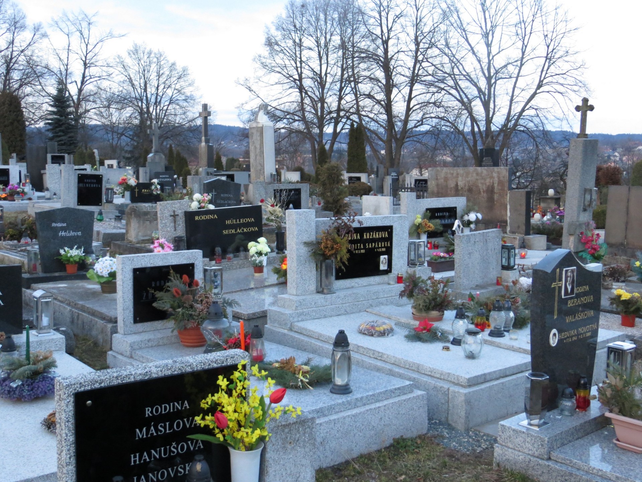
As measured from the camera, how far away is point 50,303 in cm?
676

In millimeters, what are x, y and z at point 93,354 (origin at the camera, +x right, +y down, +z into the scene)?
(-2849, 1419, 7660)

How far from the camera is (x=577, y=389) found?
506cm

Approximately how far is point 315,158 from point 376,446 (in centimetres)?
3684

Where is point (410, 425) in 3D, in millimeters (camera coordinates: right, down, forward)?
(823, 1693, 5617)

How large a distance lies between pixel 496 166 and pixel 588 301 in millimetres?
14611

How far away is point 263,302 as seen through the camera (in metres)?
8.75

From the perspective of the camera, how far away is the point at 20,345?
6.45m

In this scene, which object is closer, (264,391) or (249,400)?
(249,400)

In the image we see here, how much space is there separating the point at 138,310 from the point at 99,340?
1.15m

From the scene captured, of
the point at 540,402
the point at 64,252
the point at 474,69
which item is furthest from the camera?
the point at 474,69

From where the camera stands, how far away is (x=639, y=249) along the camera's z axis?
513 inches

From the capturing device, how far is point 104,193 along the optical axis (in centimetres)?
2225

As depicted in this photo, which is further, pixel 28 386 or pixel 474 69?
pixel 474 69

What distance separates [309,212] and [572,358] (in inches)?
154

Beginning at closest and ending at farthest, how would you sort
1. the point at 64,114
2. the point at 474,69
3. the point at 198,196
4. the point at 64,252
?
the point at 64,252, the point at 198,196, the point at 474,69, the point at 64,114

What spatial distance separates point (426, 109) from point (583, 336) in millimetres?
31971

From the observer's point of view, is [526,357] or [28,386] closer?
[28,386]

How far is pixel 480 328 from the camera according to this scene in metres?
7.39

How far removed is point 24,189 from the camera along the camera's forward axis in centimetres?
2314

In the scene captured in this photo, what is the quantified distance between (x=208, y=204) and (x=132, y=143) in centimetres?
4782

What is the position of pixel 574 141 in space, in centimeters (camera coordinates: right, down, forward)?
(493, -194, 1185)

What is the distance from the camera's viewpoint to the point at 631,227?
13.2 meters
